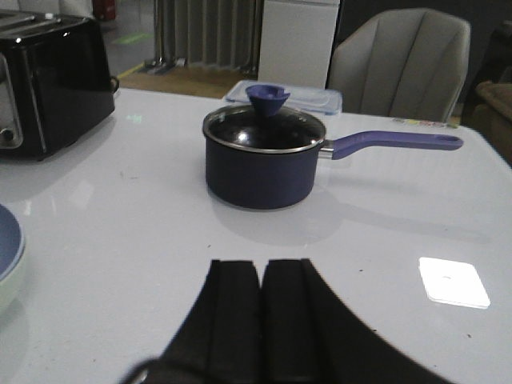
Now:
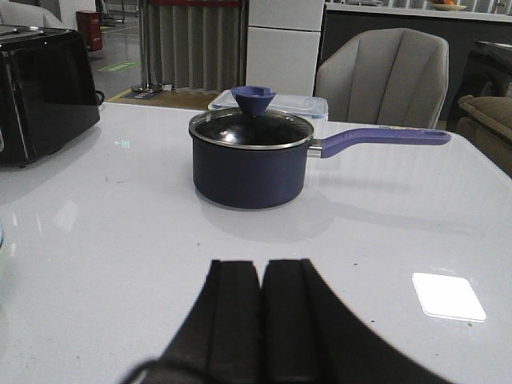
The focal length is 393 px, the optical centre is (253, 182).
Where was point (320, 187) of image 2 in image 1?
[330, 187]
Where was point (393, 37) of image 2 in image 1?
[413, 18]
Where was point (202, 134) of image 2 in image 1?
[216, 135]
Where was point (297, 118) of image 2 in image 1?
[310, 118]
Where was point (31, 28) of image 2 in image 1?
[48, 16]
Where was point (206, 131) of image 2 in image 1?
[219, 132]
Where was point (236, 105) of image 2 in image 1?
[249, 103]
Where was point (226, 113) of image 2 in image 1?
[240, 110]
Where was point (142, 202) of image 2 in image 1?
[155, 200]
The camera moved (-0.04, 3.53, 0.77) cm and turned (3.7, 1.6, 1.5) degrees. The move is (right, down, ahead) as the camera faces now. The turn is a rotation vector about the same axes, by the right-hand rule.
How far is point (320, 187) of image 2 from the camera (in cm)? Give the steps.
Same point in image 1: (330, 187)
Lens distortion: small
Without the rotation = (330, 187) rotated by (-3.7, -1.6, -1.5) degrees = (319, 210)
Disparity in y = 210 - 187 = 23 px
Pixels from centre = 210 - 182 = 28 px
Depth = (focal length · move down - pixels from centre · move ahead) / disparity = (393 · 3.53 - 28 · 0.77) / 23 = (1387.29 - 21.56) / 23 = 1365.73 / 23 = 59.4 cm
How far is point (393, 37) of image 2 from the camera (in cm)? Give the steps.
Same point in image 1: (413, 18)
Lens distortion: small
Without the rotation = (413, 18) rotated by (-3.7, -1.6, -1.5) degrees = (393, 45)
Disparity in y = 45 - 37 = 8 px, too small to triangulate
Depth by eye ≈ 150.9 cm
